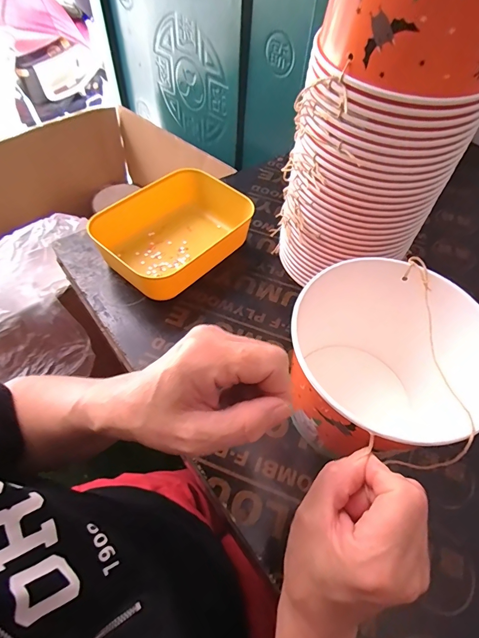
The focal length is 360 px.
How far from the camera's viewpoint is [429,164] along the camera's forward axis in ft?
1.148

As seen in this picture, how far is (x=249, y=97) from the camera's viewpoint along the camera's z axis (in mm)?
775

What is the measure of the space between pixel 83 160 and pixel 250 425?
3.602 ft

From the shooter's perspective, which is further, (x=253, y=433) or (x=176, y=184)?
(x=176, y=184)

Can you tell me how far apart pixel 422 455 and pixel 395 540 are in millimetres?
198

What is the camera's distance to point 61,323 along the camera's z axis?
0.584 metres

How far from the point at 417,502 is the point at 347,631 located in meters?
0.101

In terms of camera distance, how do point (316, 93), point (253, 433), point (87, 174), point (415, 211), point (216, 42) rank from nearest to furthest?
point (253, 433) < point (316, 93) < point (415, 211) < point (216, 42) < point (87, 174)

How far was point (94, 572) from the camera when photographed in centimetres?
24.2

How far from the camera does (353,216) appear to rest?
390mm

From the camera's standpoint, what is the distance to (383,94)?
0.273m

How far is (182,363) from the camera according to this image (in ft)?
0.635

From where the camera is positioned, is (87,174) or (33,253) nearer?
(33,253)

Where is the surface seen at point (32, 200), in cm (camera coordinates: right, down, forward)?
(-58.1, -33.2, 101.7)

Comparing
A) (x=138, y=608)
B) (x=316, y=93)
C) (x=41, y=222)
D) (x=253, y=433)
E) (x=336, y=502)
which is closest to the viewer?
(x=253, y=433)

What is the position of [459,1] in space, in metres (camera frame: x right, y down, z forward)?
(0.140, -0.202, 0.225)

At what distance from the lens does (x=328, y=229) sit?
0.401 meters

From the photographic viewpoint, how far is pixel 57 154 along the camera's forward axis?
0.978 m

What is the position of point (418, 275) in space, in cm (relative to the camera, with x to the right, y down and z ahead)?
(16.1, -3.9, 31.7)

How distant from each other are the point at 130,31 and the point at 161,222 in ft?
2.379

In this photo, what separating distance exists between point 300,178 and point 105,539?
1.224ft

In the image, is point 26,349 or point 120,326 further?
point 26,349

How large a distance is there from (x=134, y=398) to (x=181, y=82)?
0.915 metres
